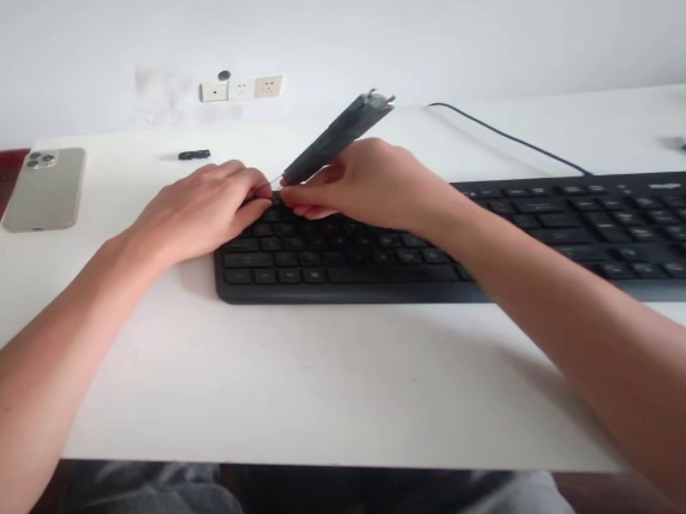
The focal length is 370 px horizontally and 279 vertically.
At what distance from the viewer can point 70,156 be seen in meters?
0.36

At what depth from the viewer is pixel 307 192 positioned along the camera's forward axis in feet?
1.02

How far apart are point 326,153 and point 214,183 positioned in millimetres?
88

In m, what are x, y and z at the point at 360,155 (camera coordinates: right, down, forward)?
(0.014, -0.099, 0.304)

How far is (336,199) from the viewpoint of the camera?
29.8 cm

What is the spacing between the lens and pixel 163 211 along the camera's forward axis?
26.3 cm

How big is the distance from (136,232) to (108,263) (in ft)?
0.13

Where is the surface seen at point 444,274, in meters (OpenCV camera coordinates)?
(0.070, 0.016, 0.359)

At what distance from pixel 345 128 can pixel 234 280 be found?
17.1 cm

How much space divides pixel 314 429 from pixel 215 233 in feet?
0.60

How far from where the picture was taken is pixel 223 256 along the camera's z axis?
0.32 m

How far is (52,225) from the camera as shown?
303 millimetres

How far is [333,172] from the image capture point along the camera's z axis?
13.88 inches

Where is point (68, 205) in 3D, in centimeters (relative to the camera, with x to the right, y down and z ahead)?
(-27.3, -6.8, 32.1)

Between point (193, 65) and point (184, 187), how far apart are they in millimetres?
1090

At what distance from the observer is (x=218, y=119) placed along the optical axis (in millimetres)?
1200

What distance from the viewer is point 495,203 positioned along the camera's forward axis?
409 millimetres

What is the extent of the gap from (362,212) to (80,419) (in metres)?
0.27
